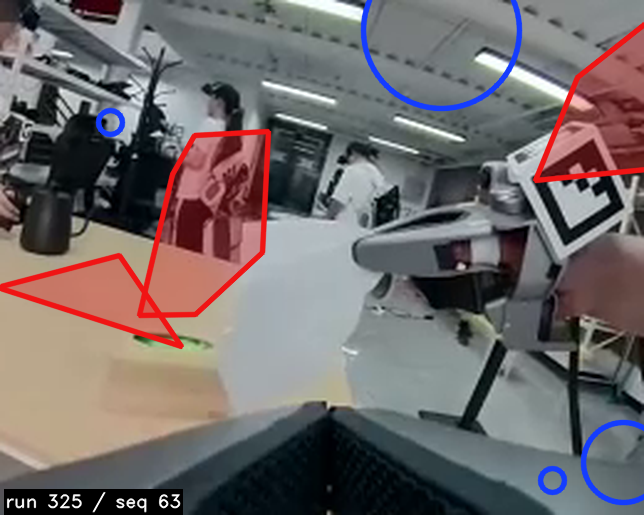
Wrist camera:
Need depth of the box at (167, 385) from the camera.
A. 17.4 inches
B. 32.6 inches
A
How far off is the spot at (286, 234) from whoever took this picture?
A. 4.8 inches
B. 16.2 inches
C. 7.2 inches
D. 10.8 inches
D
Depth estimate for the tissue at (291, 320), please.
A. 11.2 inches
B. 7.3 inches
A
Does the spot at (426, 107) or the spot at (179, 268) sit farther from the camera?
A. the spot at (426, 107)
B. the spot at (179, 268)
A
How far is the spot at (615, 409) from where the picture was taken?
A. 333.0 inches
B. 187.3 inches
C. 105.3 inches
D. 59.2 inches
C
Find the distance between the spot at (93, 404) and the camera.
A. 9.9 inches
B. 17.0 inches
B
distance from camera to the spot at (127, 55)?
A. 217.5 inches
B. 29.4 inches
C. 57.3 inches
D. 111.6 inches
D
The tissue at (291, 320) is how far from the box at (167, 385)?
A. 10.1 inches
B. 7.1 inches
A
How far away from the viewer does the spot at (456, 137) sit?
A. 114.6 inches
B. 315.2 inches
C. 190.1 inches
C
